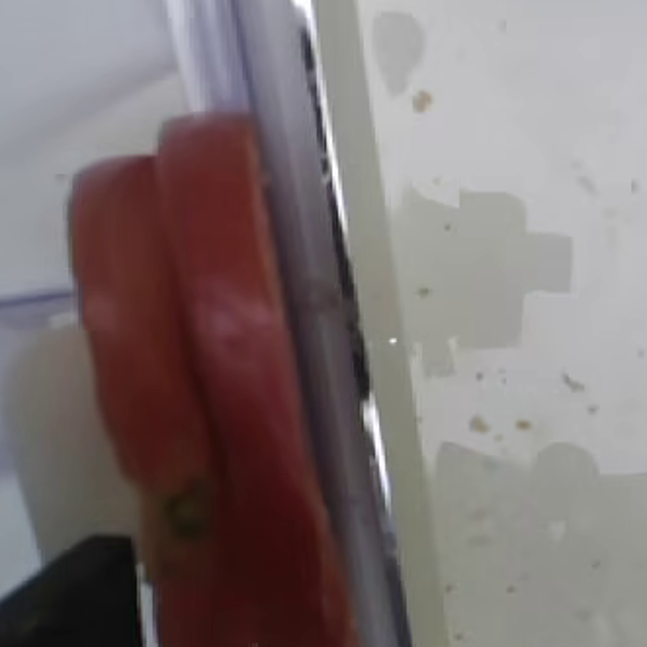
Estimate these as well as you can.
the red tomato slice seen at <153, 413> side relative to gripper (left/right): Left.
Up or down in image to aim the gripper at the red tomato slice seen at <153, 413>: Up.
